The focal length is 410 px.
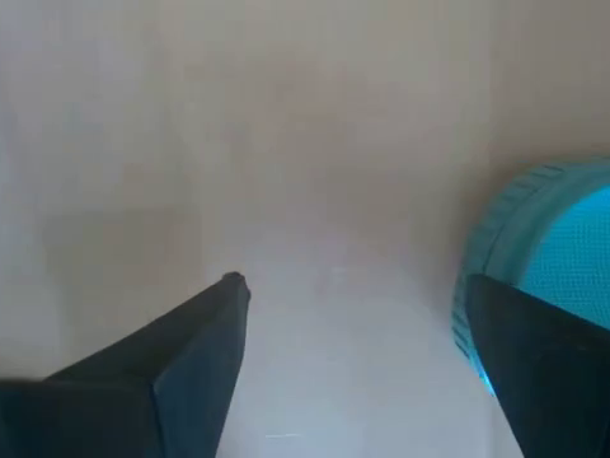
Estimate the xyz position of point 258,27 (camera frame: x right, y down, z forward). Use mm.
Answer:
(-13, -57, 116)

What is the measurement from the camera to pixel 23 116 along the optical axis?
0.393 ft

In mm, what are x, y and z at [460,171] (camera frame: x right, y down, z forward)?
(50, -19, 131)

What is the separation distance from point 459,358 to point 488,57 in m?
0.10

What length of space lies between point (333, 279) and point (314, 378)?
39mm

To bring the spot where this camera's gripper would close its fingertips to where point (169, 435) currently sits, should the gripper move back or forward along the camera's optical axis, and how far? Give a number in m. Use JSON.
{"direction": "back", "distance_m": 0.046}

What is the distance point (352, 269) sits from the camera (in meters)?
0.14

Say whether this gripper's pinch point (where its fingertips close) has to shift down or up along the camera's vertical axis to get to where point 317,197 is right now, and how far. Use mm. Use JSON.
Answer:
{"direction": "up", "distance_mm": 28}

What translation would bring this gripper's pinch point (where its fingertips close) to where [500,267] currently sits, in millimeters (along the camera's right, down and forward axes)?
(37, -7, 2)

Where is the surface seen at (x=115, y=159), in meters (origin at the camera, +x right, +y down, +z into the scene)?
(-0.056, -0.020, 0.124)

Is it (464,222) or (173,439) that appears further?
(464,222)

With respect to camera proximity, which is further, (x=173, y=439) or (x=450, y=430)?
(x=450, y=430)

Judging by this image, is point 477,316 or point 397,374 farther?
point 397,374

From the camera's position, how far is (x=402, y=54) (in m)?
0.12

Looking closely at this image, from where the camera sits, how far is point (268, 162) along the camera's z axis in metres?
0.13

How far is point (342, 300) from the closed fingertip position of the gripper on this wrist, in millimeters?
33

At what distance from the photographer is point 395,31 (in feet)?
0.39

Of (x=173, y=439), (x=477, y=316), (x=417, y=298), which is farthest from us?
(x=417, y=298)

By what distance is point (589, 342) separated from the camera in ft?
0.22

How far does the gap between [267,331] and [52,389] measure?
0.346 feet

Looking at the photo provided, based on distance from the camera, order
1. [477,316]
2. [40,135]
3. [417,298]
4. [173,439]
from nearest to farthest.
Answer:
[173,439] < [477,316] < [40,135] < [417,298]

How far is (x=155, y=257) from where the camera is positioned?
5.25 inches

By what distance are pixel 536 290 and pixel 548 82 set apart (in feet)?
0.21

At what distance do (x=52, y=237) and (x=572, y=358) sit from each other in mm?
139

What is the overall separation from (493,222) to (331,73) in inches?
2.64

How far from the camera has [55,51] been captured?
0.12 meters

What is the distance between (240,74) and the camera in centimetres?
12.0
